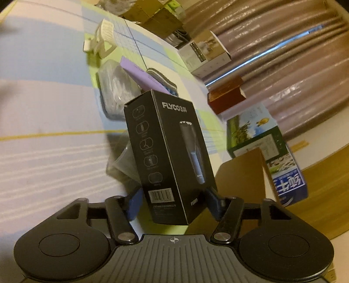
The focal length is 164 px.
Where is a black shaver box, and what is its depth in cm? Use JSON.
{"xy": [169, 152], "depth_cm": 13.2}
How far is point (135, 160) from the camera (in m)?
0.146
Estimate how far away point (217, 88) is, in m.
0.652
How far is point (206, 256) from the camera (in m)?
0.047
